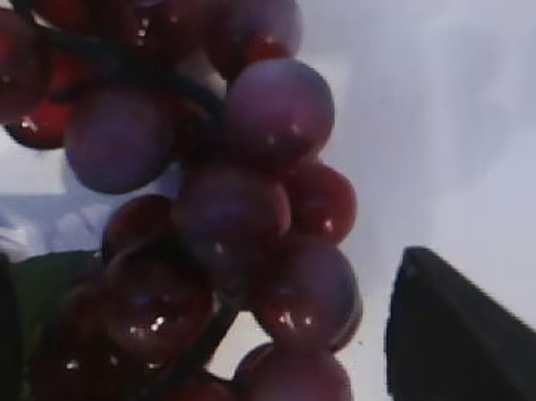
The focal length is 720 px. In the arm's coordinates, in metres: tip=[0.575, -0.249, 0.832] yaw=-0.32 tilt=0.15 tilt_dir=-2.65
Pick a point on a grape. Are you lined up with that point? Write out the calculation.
Grape: pixel (175, 237)
Where the gripper would land: (198, 270)
Error right in the picture: about -0.004 m
Error up in the picture: about 0.008 m
Picture right, in the arm's axes = (cos(yaw), sin(yaw)) = (cos(-0.32), sin(-0.32)) = (0.949, -0.315)
Picture up, in the arm's axes = (-sin(yaw), cos(yaw)) = (0.315, 0.949)
Move = error right * picture right + error up * picture up = -0.004 * (0.949, -0.315) + 0.008 * (0.315, 0.949) = (-0.001, 0.009) m
New position = tip + move = (0.575, -0.249) + (-0.001, 0.009) = (0.574, -0.240) m
Distance to move = sqrt((-0.001)^2 + 0.009^2) = 0.009 m
Lined up (within 0.02 m)? 0.009 < 0.02, so yes
